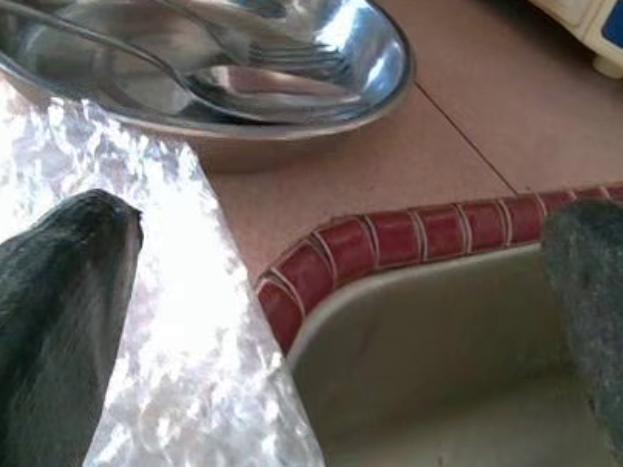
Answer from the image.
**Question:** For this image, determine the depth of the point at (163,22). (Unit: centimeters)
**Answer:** ~26.0 cm

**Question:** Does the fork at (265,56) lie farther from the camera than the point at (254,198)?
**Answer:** yes

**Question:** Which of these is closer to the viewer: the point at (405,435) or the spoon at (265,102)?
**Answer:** the spoon at (265,102)

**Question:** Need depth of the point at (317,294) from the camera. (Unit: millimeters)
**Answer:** ~192 mm

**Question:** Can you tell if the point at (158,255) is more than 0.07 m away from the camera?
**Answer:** yes

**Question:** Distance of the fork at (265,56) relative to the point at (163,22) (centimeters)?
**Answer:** ~4.6 cm

